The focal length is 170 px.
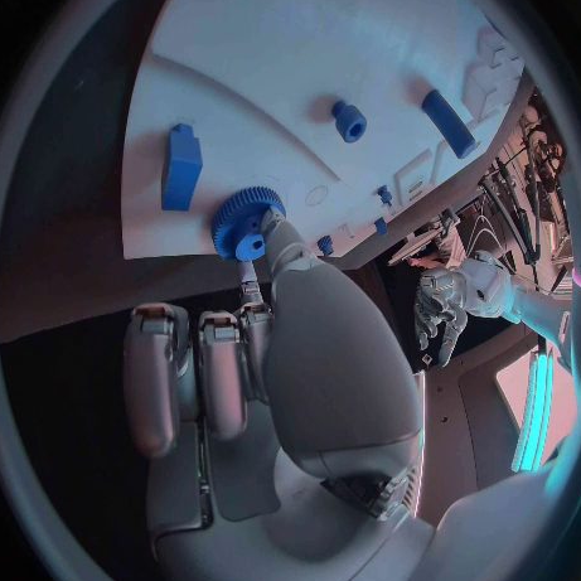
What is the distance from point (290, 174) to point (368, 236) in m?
0.287

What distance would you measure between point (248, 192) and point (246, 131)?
38 millimetres

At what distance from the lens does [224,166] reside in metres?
0.084

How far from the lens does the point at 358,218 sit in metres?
0.234

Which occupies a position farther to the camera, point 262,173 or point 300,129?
point 262,173

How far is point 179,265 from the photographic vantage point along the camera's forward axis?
0.482 ft

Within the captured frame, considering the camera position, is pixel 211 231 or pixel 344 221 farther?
pixel 344 221

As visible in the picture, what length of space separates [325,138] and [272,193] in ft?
0.165

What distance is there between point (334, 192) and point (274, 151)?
8.2 centimetres

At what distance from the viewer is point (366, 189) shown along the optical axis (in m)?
0.168

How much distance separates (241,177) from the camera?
0.096 meters

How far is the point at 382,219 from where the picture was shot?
267 mm

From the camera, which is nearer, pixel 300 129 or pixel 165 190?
pixel 165 190

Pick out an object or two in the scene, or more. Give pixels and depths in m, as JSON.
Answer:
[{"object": "block", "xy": [183, 164], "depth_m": 0.047}]

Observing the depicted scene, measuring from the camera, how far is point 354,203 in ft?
0.617

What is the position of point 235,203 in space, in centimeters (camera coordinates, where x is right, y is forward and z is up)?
(-3.7, 10.4, 4.7)

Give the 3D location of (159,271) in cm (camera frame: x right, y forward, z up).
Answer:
(-12.8, 13.6, 1.5)

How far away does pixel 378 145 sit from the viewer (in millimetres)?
104
